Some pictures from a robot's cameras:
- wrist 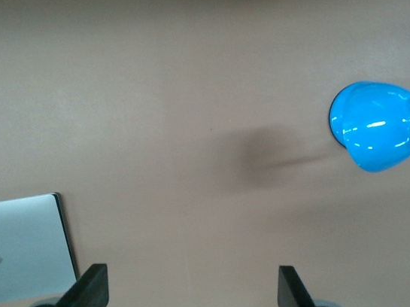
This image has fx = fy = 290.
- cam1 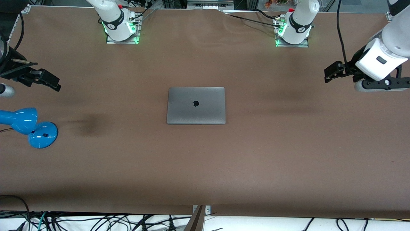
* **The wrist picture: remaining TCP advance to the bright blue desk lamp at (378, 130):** 19 cm
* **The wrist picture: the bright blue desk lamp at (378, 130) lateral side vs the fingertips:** right
